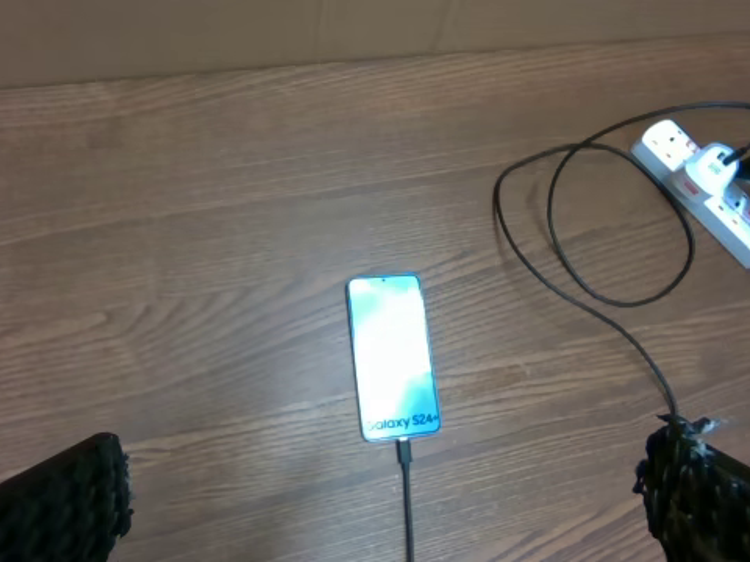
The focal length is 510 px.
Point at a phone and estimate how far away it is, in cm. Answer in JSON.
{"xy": [392, 358], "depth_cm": 49.4}
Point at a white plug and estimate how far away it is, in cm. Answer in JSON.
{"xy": [685, 166], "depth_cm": 57.4}
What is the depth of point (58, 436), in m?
0.43
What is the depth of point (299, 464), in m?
0.46
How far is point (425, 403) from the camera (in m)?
0.49
